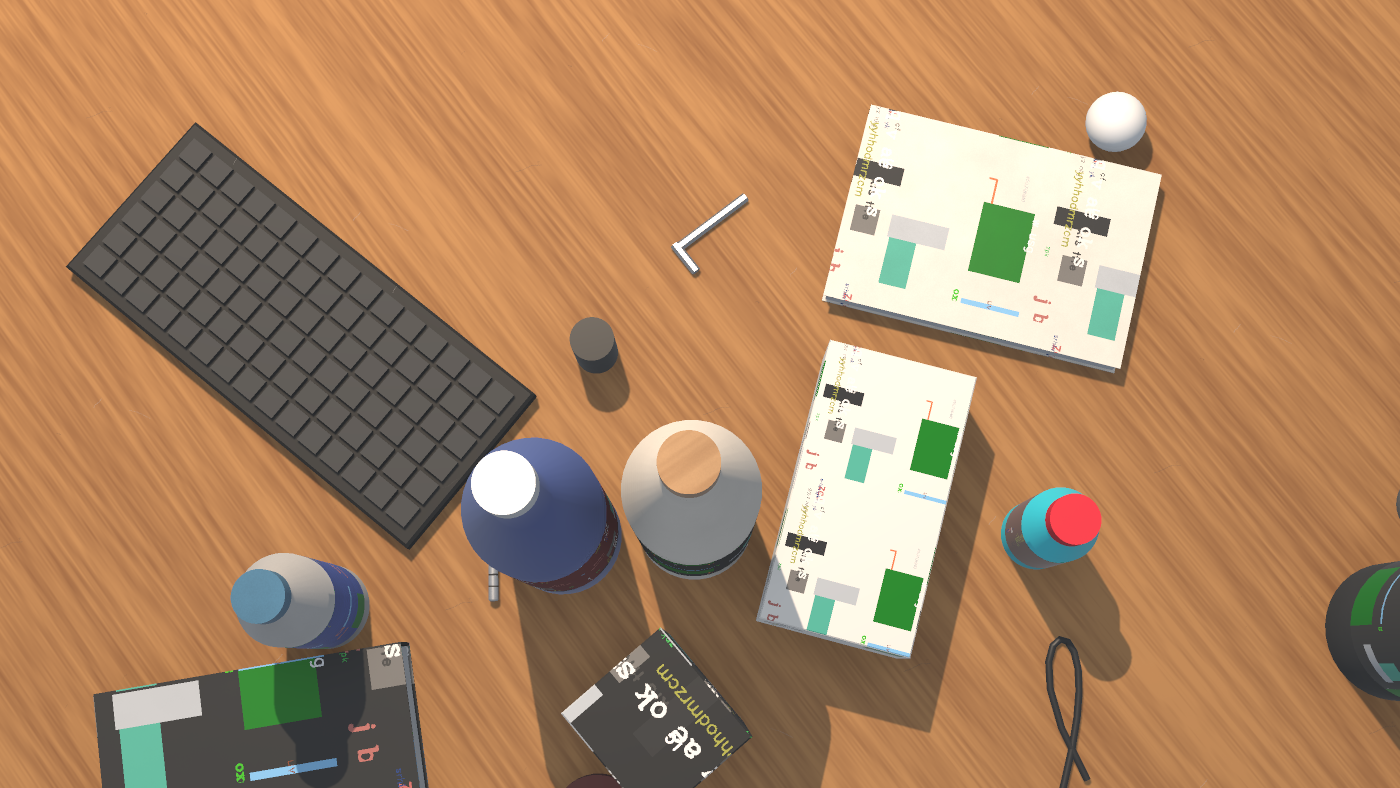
[request] Camera distance of the box seen at 657,719? In cm, please. No need to be exact.
[reply] 78
[request] Along the viewing direction, how far away is the ball seen at 1116,121? In cm, please. No need to be exact.
[reply] 101
[request] How much distance separates the camera from the bottle seen at 1051,528? In cm, please. No need to be exact.
[reply] 89
[request] Compute the depth of the cylinder seen at 594,345 in camera coordinates. In cm, please. No need to be exact.
[reply] 98
